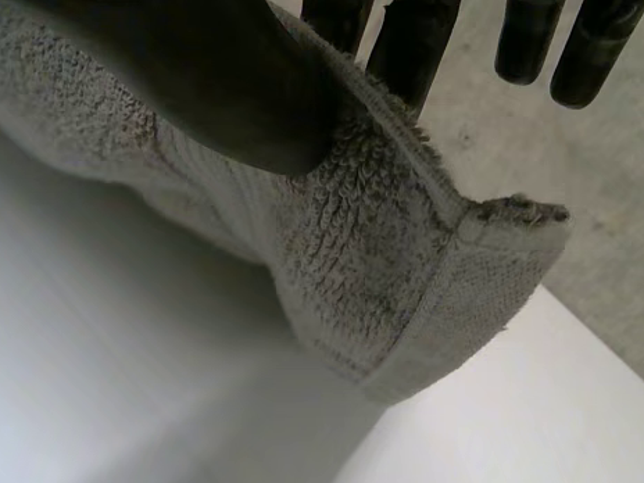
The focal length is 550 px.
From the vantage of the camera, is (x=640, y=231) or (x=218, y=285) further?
(x=640, y=231)

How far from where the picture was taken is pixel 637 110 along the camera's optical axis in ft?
1.97

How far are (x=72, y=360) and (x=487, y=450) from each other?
310 mm

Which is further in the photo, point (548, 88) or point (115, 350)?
point (548, 88)

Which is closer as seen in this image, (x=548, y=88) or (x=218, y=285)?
(x=218, y=285)

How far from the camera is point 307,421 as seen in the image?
0.35 m

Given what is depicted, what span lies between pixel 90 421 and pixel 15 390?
0.04 meters

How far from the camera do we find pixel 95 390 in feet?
0.96

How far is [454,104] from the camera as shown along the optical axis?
2.339 feet

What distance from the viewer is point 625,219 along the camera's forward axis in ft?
2.09

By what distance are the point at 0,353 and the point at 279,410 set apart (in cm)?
15.4

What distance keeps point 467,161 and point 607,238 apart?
0.20m

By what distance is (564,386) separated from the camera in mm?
555

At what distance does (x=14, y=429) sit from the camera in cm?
26.5

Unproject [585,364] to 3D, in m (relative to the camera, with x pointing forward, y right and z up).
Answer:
(0.617, 0.305, -0.143)

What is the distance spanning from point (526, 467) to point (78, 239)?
14.90 inches

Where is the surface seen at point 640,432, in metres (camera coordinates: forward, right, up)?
(0.573, 0.345, -0.207)

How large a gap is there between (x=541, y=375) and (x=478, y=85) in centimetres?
36.9

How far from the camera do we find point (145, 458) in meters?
0.28

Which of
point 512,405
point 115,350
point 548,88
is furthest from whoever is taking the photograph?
point 548,88

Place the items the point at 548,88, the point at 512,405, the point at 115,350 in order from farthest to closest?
1. the point at 548,88
2. the point at 512,405
3. the point at 115,350

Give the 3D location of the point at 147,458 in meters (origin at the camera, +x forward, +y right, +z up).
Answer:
(0.285, -0.088, -0.110)

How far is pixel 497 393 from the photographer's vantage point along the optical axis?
0.49m
